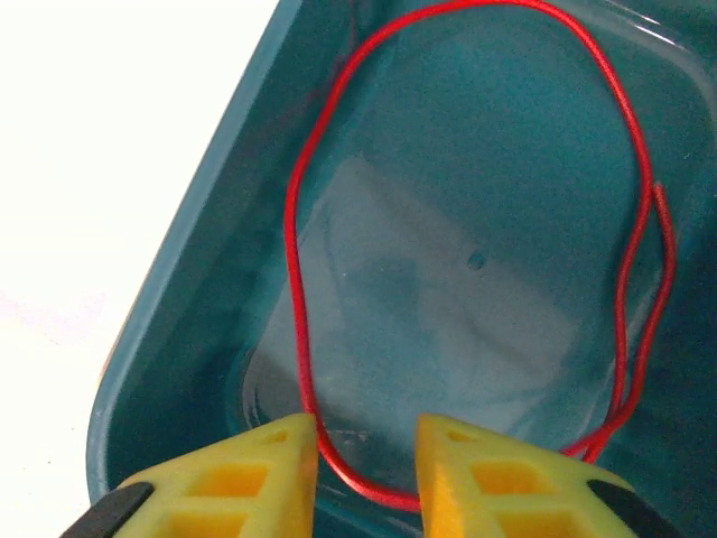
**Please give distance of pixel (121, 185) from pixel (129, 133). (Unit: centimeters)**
2.1 centimeters

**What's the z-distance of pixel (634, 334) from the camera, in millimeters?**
162 millimeters

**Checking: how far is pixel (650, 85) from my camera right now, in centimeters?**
16.5 centimeters

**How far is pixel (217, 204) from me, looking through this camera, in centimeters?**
11.5 centimeters

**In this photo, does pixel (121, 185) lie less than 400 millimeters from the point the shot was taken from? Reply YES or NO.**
YES

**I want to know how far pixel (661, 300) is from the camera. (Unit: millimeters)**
160 millimeters

